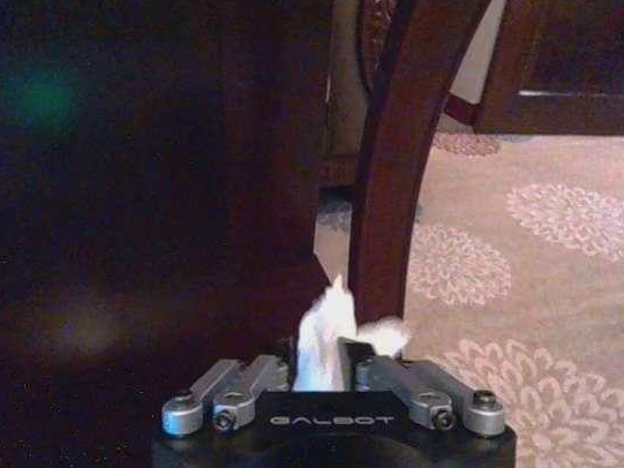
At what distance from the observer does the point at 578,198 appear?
1445 millimetres

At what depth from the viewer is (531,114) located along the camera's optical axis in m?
1.886

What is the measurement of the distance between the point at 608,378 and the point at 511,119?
132.8 cm

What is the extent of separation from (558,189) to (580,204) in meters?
0.100

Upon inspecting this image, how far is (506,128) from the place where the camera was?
1.906 m

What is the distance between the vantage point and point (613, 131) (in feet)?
6.471

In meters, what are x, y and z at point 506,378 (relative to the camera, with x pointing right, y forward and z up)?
(0.346, 0.803, -0.257)

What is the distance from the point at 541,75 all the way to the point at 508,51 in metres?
0.178

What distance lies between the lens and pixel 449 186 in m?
1.467

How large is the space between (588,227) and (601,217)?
0.296 ft

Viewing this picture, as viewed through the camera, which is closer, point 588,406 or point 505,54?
point 588,406

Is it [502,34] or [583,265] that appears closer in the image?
[583,265]

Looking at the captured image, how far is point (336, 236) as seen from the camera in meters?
1.132

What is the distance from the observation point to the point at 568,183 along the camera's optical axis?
153.4cm

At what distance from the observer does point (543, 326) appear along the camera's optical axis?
929 millimetres

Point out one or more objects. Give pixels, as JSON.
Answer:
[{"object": "bench leg", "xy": [398, 142]}]

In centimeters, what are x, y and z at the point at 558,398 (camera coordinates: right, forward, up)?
(42.1, 77.3, -28.1)

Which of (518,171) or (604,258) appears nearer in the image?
(604,258)
